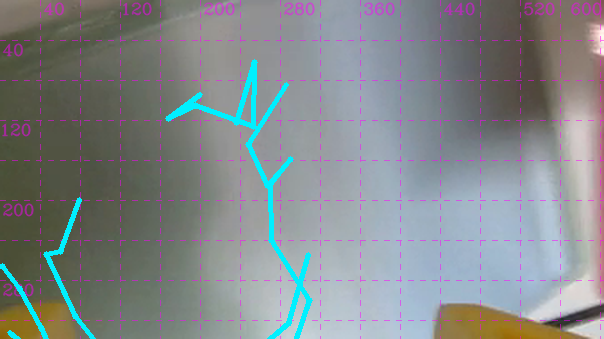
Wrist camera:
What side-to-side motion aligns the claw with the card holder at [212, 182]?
0.7 cm left
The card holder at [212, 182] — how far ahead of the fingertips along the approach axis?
Around 4.0 cm
